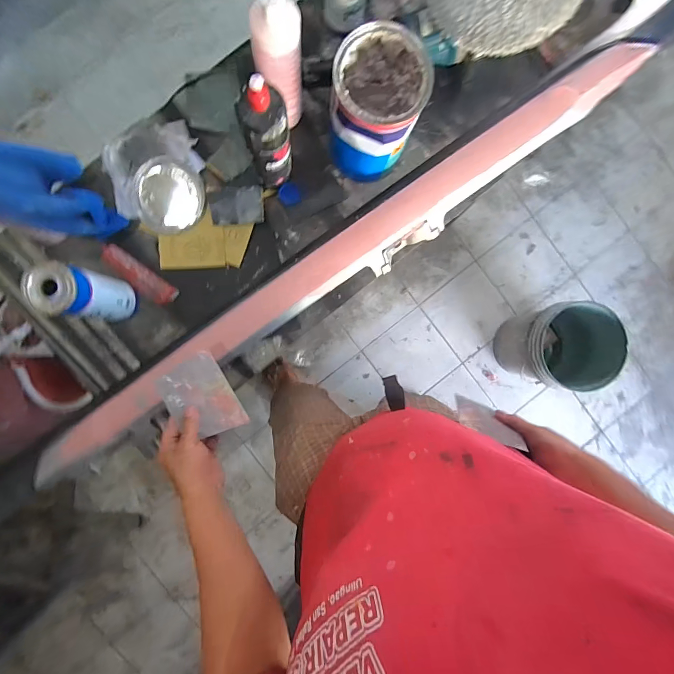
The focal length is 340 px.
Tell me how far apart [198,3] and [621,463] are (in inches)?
109.64

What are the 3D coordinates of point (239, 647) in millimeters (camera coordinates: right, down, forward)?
(-104, 331, 345)

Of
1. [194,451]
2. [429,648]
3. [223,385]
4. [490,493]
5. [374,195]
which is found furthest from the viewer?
[374,195]

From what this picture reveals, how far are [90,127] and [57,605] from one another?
1.956m

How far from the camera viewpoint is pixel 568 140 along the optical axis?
1588mm

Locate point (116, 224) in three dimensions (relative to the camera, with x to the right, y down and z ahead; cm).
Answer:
(-47.8, -24.2, 73.4)

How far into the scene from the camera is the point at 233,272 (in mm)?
748

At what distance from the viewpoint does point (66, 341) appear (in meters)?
0.730

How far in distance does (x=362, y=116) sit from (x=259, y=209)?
0.265 meters

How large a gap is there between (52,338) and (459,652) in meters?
0.891

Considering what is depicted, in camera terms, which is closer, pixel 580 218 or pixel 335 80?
pixel 335 80

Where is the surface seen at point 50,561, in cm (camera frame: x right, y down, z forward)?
(-112.4, 88.4, 126.8)

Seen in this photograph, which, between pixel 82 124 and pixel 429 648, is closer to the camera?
pixel 429 648

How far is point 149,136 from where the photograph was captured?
0.737 metres

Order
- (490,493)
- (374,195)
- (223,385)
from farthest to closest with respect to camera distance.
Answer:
(374,195), (223,385), (490,493)

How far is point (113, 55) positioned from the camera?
1570 millimetres

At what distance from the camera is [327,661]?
198 mm

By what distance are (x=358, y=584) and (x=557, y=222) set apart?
69.20 inches

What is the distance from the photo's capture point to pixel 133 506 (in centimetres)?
132.8

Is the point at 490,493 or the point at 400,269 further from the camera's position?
the point at 400,269

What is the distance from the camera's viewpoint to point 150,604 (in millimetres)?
1338

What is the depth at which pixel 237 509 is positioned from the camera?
53.81 inches

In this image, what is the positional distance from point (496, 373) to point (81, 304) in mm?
1407
